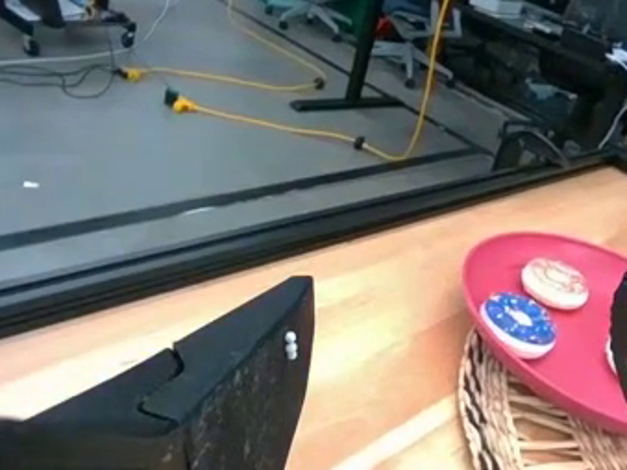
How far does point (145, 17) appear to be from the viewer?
3726 millimetres

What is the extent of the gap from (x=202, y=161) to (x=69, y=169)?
461 millimetres

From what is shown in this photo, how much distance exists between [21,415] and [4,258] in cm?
156.4

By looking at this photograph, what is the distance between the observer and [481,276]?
412 millimetres

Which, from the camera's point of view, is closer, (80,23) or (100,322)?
(100,322)

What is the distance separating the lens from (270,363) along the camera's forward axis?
0.274 feet

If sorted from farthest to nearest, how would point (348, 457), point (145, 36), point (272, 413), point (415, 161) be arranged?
point (145, 36) > point (415, 161) > point (348, 457) > point (272, 413)

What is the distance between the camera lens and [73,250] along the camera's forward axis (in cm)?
177.6

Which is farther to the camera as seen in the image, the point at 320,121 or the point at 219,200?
the point at 320,121

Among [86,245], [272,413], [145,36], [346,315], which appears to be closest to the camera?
[272,413]

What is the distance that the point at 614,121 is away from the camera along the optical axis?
75.49 inches

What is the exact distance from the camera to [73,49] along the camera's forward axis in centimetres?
311.0

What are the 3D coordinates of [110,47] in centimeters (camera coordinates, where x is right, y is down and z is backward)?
(-103.2, -97.2, -322.9)

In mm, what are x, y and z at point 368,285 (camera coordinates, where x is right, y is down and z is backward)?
(39, 35, -412)

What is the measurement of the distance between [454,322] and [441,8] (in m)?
2.12

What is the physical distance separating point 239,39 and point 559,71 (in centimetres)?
223.7

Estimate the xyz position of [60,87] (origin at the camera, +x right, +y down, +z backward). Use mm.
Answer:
(-1051, -624, -2681)

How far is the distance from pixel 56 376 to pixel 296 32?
4.25 metres

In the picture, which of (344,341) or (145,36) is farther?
(145,36)

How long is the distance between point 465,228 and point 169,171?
189.3 cm

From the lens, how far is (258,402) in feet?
0.26

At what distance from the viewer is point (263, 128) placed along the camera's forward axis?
2.78 m

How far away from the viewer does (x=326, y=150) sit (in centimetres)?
272.4
